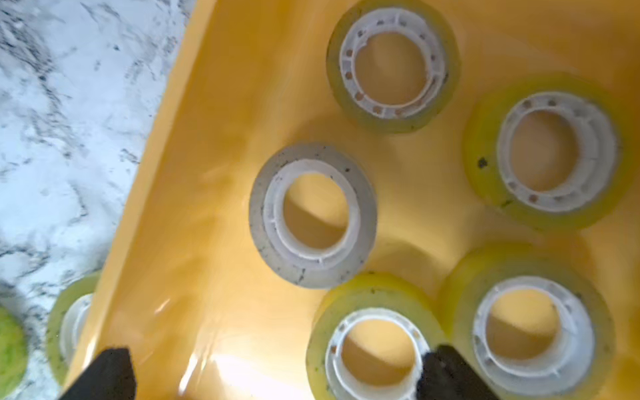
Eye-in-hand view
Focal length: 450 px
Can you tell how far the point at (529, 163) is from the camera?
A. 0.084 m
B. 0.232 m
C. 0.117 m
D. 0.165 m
D

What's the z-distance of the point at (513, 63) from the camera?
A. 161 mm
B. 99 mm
A

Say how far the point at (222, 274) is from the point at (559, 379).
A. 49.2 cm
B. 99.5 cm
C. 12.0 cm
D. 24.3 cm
C

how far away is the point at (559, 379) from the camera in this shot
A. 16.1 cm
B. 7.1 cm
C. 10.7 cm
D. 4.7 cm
A

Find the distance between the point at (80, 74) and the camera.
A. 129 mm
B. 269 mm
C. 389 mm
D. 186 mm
D

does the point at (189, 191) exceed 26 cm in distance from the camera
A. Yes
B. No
B

